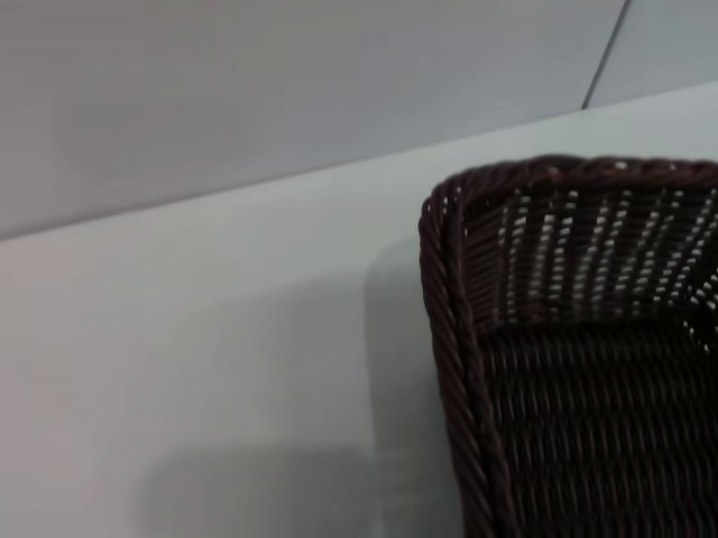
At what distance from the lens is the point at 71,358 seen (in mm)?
406

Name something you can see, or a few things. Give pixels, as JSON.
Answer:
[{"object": "basket", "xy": [450, 212]}]

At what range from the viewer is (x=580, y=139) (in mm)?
496

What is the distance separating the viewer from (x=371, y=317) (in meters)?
0.425

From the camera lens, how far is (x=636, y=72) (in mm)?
494

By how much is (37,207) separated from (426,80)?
0.259m

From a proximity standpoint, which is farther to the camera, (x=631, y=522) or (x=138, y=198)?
(x=138, y=198)

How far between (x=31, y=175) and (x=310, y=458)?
0.771 ft

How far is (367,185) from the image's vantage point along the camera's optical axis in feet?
1.569

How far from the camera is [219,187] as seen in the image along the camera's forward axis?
469 millimetres

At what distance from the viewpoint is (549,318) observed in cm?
42.3

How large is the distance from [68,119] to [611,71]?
0.359m

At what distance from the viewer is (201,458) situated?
1.223ft

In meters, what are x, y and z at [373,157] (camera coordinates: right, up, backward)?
(0.015, 0.081, -0.484)

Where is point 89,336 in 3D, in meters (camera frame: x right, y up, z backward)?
(-0.158, -0.039, -0.415)

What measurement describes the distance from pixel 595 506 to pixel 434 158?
25.1 centimetres
